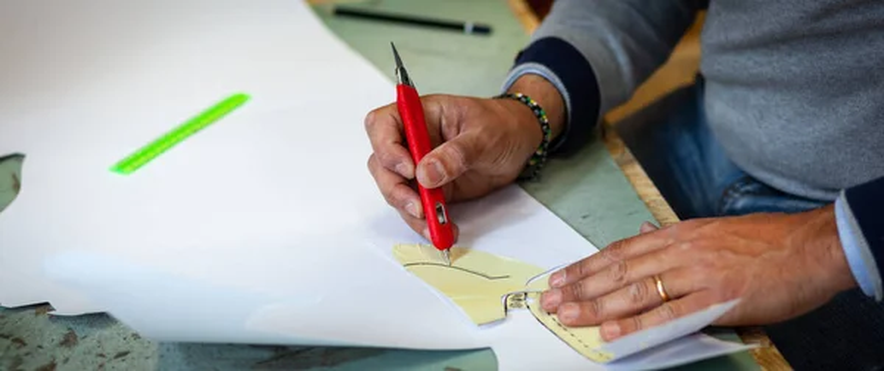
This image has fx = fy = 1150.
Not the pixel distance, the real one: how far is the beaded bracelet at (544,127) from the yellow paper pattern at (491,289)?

6.1 in

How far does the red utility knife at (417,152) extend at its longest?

5.6 in

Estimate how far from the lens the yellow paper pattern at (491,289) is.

27.0 in

